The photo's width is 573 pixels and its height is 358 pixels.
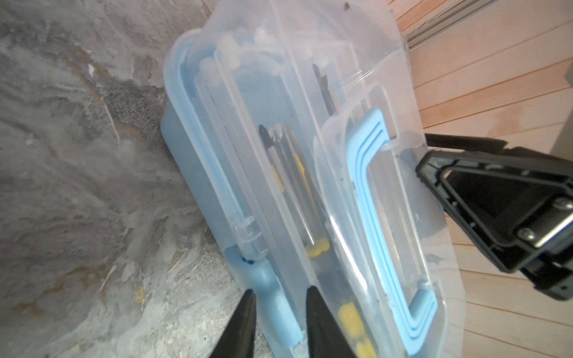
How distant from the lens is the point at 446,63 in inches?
22.97

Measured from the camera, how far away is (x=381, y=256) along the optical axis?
9.7cm

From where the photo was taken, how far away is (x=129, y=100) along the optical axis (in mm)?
145

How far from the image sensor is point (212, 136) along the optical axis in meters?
0.092

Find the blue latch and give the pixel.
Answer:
(263,276)

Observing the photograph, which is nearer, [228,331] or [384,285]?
[228,331]

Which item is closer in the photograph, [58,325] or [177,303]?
[58,325]

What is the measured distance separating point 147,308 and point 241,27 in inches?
6.67

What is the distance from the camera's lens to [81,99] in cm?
12.8

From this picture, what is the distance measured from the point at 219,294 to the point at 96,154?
13.1 cm

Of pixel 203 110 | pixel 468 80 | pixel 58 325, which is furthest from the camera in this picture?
pixel 468 80

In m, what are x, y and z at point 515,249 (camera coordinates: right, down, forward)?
(0.142, 0.037, 0.121)

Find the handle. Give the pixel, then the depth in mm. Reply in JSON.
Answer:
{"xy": [366, 198], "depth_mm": 92}

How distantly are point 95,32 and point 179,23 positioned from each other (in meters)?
0.063

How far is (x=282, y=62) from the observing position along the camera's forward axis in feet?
0.290

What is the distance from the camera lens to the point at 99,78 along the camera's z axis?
0.135 meters

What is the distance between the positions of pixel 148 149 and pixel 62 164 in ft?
0.150

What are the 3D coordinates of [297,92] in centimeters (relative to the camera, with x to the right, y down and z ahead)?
(0.7, -3.7, 8.7)

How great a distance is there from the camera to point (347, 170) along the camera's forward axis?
0.275 feet
